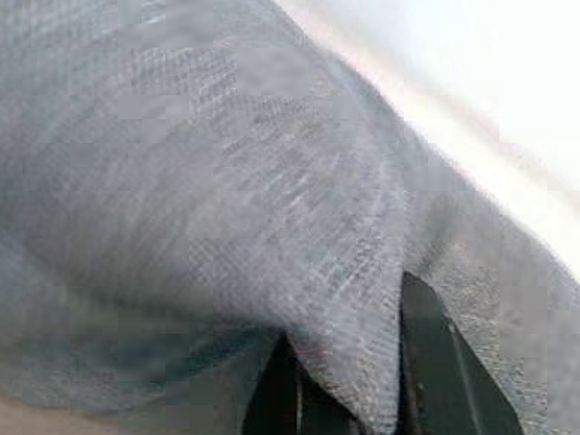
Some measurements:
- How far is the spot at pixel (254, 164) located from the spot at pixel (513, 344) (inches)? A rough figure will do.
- Estimated: 2 inches.
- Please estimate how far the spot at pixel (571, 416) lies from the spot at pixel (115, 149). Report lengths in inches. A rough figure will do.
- Roughly 3 inches.
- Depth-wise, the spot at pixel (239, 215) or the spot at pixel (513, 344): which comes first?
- Pretty sure it's the spot at pixel (239, 215).
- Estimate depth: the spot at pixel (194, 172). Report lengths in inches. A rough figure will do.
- Roughly 3 inches.
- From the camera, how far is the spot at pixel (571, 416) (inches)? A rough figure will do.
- 4 inches or so.
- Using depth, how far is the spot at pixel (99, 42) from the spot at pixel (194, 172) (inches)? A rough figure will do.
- Straight line: 1 inch.
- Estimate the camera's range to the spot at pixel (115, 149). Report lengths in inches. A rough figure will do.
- 3 inches, roughly.
